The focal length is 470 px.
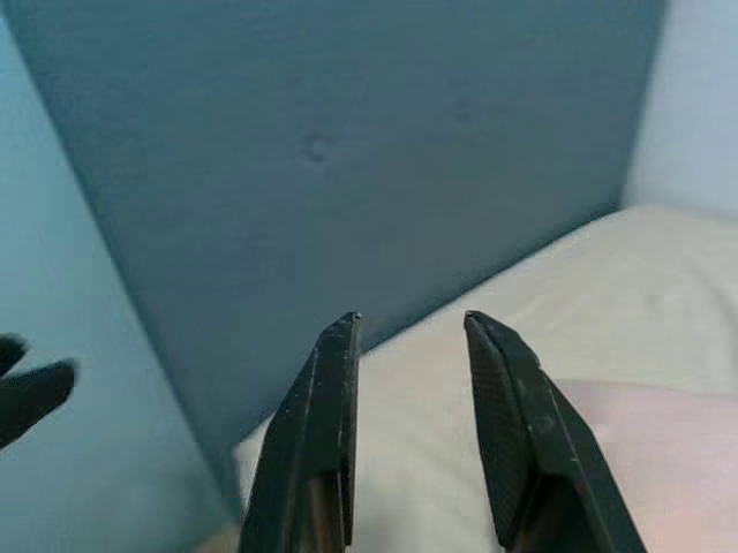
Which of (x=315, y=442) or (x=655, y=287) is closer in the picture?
(x=315, y=442)

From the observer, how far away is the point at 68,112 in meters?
0.37

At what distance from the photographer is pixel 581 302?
69.1 cm

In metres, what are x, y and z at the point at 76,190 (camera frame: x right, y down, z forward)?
(-0.297, -0.081, 0.461)

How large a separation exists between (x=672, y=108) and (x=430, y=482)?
0.78m

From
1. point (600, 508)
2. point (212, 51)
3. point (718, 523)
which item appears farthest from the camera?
point (212, 51)

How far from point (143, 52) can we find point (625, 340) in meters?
0.64

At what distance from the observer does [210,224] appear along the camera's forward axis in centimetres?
47.2

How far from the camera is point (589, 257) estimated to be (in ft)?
2.59

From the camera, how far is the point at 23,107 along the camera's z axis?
410 millimetres

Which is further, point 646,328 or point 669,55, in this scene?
point 669,55

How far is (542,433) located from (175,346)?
1.648 ft

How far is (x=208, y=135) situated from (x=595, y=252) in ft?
2.16

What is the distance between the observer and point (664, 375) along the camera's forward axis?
0.56 m

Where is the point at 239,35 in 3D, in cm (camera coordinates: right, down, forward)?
(-11.9, -21.1, 41.1)

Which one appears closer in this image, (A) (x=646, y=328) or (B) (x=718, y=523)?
(B) (x=718, y=523)

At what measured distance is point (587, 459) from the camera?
0.07m

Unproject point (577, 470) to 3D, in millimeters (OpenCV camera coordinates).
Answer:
(30, 29, 67)

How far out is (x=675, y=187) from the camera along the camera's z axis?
853 millimetres

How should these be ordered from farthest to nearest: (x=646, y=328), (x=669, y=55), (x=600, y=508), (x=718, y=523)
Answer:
(x=669, y=55) → (x=646, y=328) → (x=718, y=523) → (x=600, y=508)

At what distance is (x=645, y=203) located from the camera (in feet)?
2.93

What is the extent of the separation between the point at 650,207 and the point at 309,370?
983mm

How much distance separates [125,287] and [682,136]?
36.12 inches
